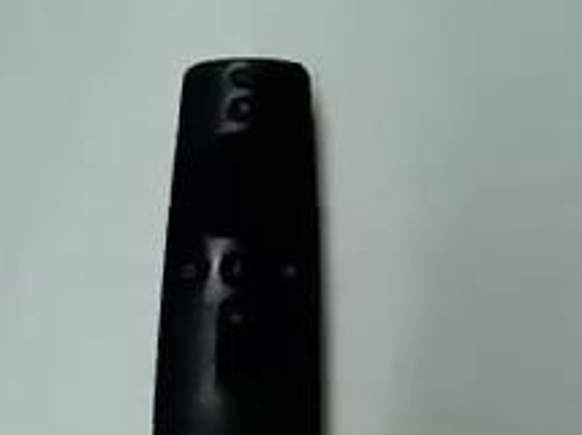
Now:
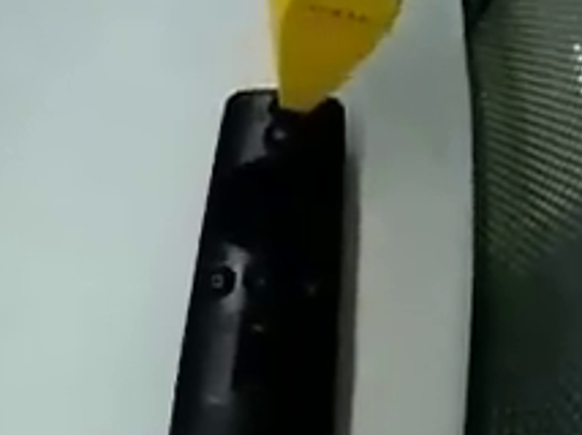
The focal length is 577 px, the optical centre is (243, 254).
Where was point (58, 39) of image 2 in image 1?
out of view
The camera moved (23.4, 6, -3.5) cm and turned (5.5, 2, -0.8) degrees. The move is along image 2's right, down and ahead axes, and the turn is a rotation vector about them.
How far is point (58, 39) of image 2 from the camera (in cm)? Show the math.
Match in image 1: out of view, so can't triangulate
Depth ≈ 21.0 cm
